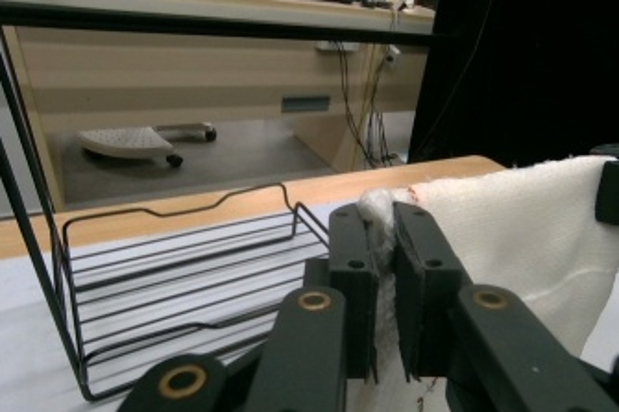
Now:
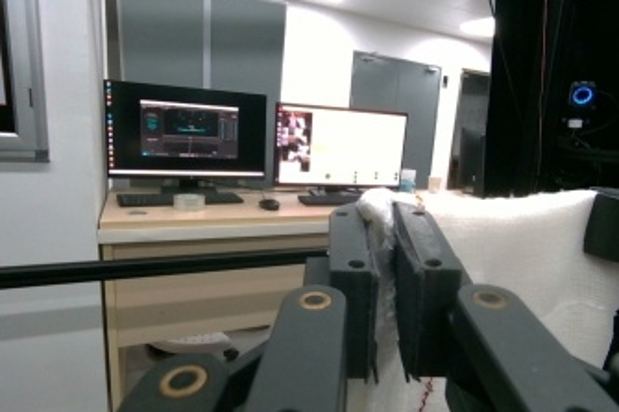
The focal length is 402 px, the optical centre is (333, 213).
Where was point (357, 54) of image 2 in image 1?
out of view
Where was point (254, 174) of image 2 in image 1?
out of view
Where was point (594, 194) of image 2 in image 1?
moved
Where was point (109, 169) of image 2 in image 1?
out of view
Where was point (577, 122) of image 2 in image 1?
out of view
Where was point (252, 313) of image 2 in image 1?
[190, 108]
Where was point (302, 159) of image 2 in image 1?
out of view
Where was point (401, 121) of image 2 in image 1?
out of view
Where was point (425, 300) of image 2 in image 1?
on the gripper
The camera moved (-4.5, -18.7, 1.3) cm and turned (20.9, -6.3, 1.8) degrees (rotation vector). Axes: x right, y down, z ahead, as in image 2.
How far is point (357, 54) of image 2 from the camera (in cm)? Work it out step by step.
Match in image 1: out of view, so can't triangulate
Depth by eye ~ 464.2 cm
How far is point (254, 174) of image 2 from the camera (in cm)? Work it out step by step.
Match in image 1: out of view, so can't triangulate
Depth by eye ~ 171.5 cm
